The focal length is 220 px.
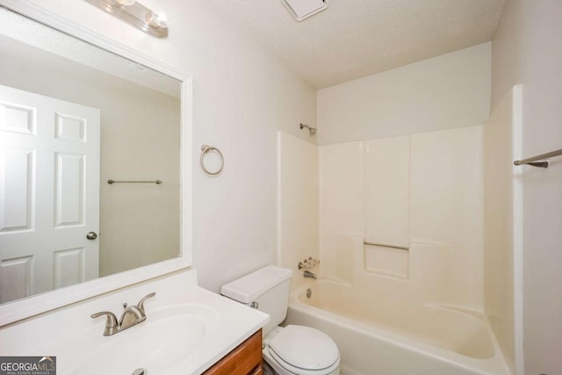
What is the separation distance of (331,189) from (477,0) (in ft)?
5.55

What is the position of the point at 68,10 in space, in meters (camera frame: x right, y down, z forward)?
(-0.80, -0.67, 0.83)

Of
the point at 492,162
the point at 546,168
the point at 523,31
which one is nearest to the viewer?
the point at 546,168

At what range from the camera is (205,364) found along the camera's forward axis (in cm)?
70

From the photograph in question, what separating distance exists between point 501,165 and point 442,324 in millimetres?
1333

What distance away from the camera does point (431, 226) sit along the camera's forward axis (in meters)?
1.91

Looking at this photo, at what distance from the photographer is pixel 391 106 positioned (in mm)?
2113

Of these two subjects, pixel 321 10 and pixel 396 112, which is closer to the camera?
pixel 321 10

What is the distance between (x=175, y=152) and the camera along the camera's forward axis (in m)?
1.18

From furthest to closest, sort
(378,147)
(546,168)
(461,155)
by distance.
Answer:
1. (378,147)
2. (461,155)
3. (546,168)

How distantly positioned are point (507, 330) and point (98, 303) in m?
2.04

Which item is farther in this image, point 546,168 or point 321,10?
point 321,10

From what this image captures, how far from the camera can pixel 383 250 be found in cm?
213

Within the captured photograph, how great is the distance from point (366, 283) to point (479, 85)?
1936 millimetres

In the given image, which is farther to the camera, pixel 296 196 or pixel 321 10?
pixel 296 196

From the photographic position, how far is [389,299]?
2049mm

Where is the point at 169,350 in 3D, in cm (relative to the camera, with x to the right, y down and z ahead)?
(-44, 64, 87)

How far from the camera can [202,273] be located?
1.27 m

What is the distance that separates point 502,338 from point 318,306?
137 centimetres

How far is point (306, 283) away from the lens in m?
2.16

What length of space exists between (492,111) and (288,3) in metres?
1.65

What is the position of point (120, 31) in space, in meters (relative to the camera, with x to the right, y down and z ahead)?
(-0.70, -0.68, 0.96)

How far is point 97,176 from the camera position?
0.96m
